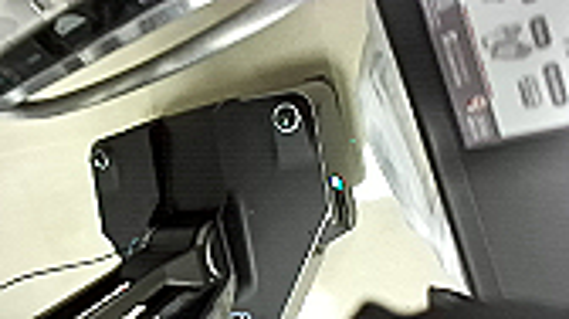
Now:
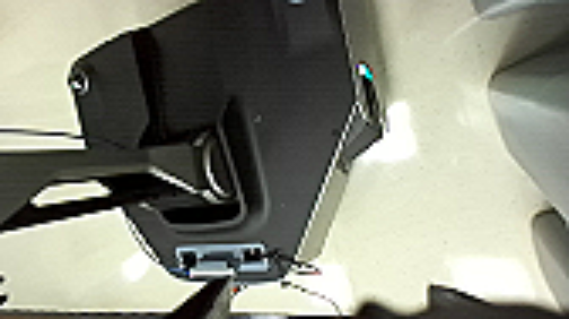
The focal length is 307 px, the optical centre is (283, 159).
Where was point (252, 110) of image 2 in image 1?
[247, 204]
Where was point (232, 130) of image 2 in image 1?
[229, 221]
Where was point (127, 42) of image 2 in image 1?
[144, 133]
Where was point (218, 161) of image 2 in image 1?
[217, 249]
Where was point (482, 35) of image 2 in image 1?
hidden
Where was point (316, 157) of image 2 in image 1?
[296, 250]
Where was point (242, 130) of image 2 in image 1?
[237, 221]
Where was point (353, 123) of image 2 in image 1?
[325, 228]
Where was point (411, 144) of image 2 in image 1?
[379, 221]
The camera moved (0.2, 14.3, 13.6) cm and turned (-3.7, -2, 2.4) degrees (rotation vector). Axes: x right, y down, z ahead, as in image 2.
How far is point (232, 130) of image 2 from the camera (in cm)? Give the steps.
Same point in image 1: (229, 221)
Lens distortion: small
Corrected for the turn = (229, 221) rotated by (3.7, 2, -2.4) degrees = (243, 202)
Shift in y = 202 - 130 = 72 px
Pixels from centre = 202 - 159 = 43 px
Depth = (focal length · move down - pixels from centre · move ahead) / shift = (307 · 14.3 - 43 · 13.6) / 72 = (4390.1 - 584.8) / 72 = 3805.3 / 72 = 52.9 cm
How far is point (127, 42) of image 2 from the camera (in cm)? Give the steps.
Same point in image 1: (144, 133)
Lens distortion: small
Corrected for the turn = (144, 133) rotated by (3.7, 2, -2.4) degrees = (154, 119)
Shift in y = 119 - 42 = 77 px
Pixels from centre = 119 - 159 = -40 px
Depth = (focal length · move down - pixels from centre · move ahead) / shift = (307 · 14.3 - (-40) · 13.6) / 77 = (4390.1 - (-544)) / 77 = 4934.1 / 77 = 64.1 cm
